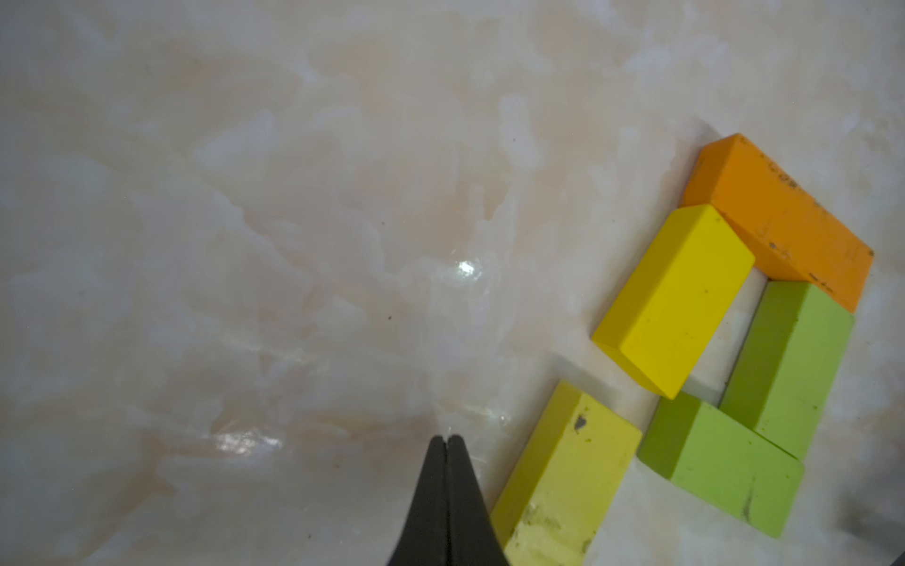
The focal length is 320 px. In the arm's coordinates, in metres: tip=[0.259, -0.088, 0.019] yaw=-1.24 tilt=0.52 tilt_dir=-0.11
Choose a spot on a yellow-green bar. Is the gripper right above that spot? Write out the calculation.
Yellow-green bar: at (569, 470)
Going straight down, the gripper lands at: (441, 437)
Offset right in the image: about 0.039 m
Offset up in the image: about -0.008 m
Image right, in the arm's axes = (cos(yaw), sin(yaw)) = (cos(-1.24), sin(-1.24)) = (0.325, -0.946)
Image up, in the arm's axes = (-sin(yaw), cos(yaw)) = (0.946, 0.325)
Move = offset right * image right + offset up * image up = 0.039 * (0.325, -0.946) + (-0.008) * (0.946, 0.325) = (0.005, -0.039) m
Target = tip + move = (0.259, -0.088) + (0.005, -0.039) = (0.264, -0.127) m
Distance to move = sqrt(0.005^2 + (-0.039)^2) = 0.039 m
Lined up (within 0.02 m)? 0.039 >= 0.02, so no
